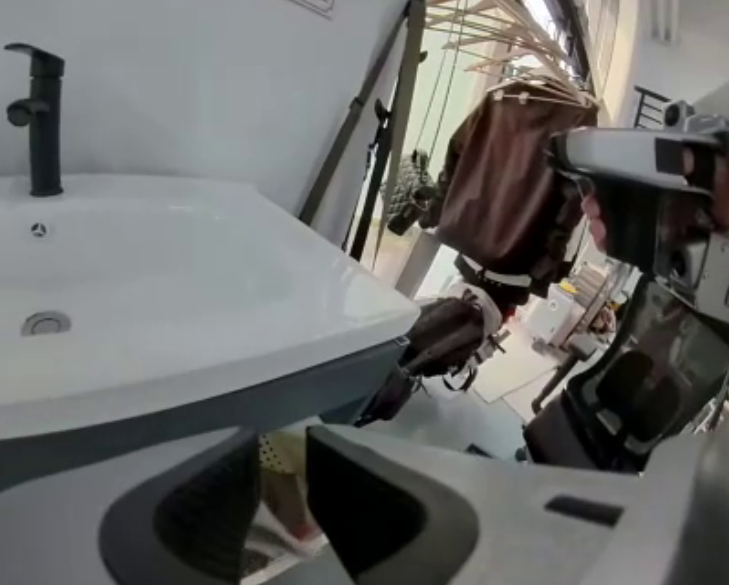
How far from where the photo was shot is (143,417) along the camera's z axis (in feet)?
0.350

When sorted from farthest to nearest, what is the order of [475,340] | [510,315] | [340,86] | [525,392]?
[525,392]
[510,315]
[475,340]
[340,86]

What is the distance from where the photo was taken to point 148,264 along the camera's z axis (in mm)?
299

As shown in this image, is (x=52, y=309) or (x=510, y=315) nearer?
(x=52, y=309)

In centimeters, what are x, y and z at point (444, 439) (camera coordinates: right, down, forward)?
(38.1, 64.0, 117.4)

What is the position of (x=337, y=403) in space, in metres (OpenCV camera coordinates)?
(-0.023, 0.109, 0.262)

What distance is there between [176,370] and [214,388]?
2.9cm

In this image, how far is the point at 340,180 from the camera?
60.5cm

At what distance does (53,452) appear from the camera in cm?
7.2

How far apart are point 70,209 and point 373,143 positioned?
1.862 feet

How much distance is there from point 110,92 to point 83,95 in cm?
4.4

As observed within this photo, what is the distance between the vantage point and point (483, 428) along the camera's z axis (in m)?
1.336

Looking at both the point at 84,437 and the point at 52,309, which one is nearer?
the point at 84,437

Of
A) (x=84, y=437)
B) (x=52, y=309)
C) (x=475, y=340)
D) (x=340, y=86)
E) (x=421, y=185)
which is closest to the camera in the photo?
(x=84, y=437)

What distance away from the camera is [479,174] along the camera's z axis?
1077 mm

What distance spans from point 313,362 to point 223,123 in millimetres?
452

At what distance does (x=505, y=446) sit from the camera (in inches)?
50.88

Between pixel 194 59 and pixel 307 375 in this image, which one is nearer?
pixel 307 375

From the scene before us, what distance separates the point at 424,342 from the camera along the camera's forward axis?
4.171 ft

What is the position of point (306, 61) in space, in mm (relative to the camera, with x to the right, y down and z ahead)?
(-83, -443, 430)

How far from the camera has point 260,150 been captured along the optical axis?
0.471 m

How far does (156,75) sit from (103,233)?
274mm

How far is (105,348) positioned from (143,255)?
0.263 metres
